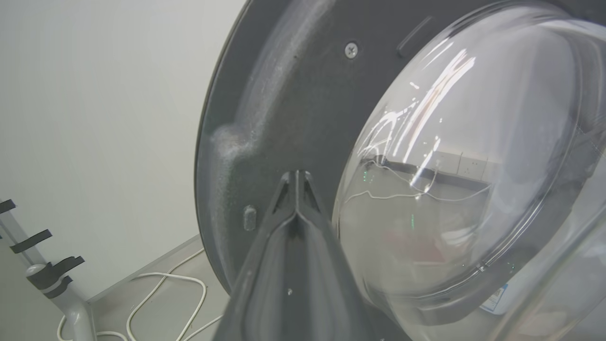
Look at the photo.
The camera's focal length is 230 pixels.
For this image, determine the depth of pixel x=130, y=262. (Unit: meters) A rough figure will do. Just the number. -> 0.70
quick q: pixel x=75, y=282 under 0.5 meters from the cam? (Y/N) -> N
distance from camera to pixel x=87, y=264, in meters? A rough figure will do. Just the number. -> 0.64
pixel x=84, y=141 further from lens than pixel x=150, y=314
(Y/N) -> N
